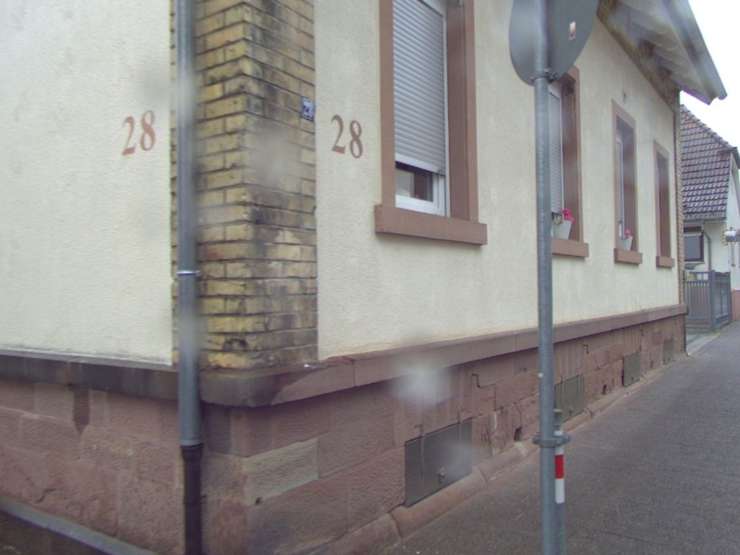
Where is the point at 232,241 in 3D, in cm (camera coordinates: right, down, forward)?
(-63, -16, 287)

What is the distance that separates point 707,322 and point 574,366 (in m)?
14.4

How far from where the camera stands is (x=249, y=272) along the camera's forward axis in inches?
111

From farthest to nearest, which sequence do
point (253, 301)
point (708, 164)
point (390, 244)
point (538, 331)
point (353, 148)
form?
point (708, 164) > point (538, 331) > point (390, 244) > point (353, 148) > point (253, 301)

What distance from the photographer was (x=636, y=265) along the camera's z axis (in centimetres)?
924

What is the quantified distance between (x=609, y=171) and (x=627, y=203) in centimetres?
156

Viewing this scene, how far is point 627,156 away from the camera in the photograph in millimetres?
9475

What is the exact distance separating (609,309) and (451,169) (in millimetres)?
4049

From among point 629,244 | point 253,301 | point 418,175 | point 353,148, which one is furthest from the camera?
point 629,244

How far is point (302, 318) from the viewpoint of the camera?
3120 mm

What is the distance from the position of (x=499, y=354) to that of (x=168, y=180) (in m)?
3.02

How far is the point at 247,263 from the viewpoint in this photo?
2.84 metres

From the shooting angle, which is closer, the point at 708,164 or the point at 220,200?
the point at 220,200

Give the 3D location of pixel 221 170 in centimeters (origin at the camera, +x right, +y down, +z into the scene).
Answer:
(-69, -48, 291)

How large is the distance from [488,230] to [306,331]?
227 centimetres

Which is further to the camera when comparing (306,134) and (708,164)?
(708,164)

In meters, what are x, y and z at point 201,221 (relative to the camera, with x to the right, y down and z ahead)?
(-0.79, -0.25, 2.94)

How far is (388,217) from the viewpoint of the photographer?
12.3 feet

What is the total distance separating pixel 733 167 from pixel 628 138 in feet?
63.0

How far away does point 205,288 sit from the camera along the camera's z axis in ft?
9.68

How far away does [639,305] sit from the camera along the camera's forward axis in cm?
935

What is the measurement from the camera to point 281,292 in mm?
2980

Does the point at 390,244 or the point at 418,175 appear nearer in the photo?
the point at 390,244
